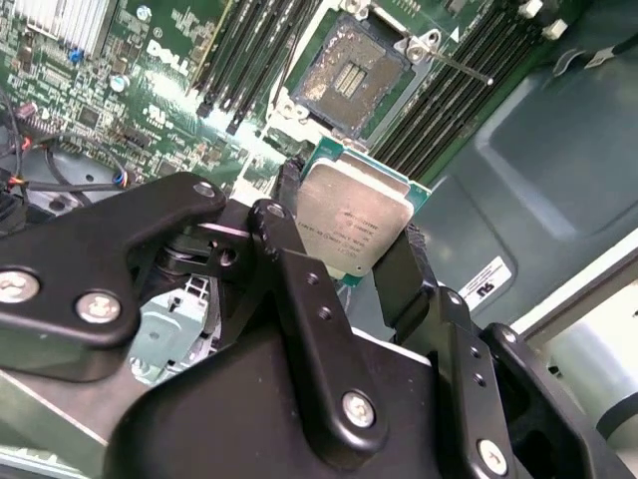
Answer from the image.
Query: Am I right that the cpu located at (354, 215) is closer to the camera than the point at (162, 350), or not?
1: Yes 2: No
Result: 1
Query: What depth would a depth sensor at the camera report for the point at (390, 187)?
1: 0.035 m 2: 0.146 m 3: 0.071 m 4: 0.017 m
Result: 2
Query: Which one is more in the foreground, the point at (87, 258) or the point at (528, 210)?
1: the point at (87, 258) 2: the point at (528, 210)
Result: 1
